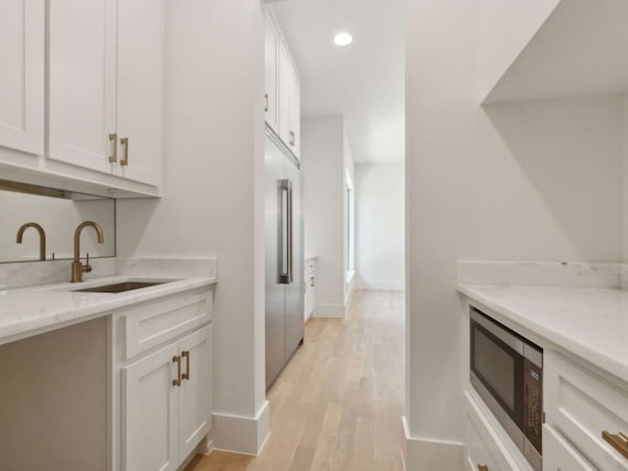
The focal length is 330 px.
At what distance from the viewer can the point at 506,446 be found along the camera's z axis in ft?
3.56

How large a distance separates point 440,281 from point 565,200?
0.65 meters

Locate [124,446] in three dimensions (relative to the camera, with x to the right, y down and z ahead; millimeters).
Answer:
(-639, 707, 1076)

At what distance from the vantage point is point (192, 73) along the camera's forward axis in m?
1.76

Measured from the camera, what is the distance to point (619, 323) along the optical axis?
853 millimetres

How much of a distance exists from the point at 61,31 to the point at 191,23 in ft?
2.46

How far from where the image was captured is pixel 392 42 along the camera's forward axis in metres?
3.06

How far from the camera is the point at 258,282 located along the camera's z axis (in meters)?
1.76

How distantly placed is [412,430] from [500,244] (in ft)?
3.16

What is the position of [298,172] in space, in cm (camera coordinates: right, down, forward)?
(-15, -60, 314)

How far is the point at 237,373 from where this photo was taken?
65.8 inches

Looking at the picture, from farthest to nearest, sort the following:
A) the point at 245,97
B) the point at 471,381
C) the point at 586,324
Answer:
the point at 245,97
the point at 471,381
the point at 586,324

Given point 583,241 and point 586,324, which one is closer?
point 586,324

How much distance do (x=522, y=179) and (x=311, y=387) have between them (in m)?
1.92

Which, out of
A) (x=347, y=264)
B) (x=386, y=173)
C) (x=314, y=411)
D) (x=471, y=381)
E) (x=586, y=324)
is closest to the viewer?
(x=586, y=324)

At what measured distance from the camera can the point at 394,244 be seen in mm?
7503

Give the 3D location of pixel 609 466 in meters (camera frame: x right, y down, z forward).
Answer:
(0.55, 0.43, 0.64)

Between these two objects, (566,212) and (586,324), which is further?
(566,212)

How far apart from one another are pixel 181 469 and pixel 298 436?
622 millimetres

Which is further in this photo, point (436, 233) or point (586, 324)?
point (436, 233)

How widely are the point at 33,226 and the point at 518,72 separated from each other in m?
2.14

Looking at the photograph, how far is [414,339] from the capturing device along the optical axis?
1.59m

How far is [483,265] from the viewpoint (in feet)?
5.11
